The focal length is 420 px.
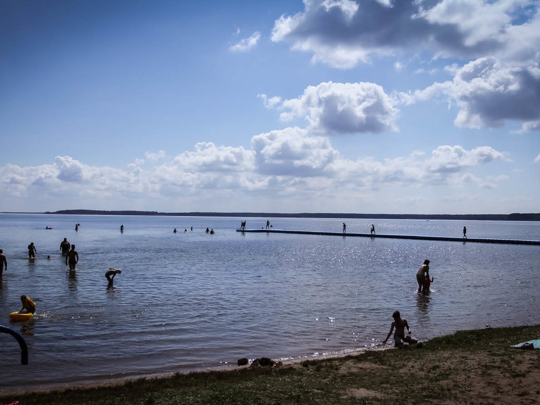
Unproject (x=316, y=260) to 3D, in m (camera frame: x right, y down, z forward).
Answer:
(4.09, 5.21, 37.23)

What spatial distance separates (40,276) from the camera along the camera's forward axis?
25.4 metres

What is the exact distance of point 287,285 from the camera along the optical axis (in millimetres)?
23417

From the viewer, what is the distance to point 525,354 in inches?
390

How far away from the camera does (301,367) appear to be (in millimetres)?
9596

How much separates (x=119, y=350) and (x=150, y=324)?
2855 mm

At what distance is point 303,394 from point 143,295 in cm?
1366

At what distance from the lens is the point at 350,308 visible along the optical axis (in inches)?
679

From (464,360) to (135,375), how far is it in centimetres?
760

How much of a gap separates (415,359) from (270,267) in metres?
22.1

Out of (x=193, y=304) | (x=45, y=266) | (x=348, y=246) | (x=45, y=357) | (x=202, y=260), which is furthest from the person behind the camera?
(x=348, y=246)

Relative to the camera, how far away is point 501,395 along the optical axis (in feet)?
24.2

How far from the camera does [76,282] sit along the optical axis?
23.1 m

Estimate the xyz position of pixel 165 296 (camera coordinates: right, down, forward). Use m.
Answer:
(-4.83, 4.38, 19.18)

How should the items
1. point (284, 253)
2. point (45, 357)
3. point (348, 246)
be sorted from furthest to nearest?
point (348, 246) → point (284, 253) → point (45, 357)

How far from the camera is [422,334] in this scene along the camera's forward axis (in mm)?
13532

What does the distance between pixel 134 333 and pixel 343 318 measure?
294 inches

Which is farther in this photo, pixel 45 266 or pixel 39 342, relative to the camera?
pixel 45 266

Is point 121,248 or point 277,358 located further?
point 121,248

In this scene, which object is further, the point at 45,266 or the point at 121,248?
the point at 121,248

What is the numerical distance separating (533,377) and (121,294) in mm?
16828

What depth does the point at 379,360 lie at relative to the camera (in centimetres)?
1006

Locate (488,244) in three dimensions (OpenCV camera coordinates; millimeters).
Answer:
(29498, 5709, 57096)
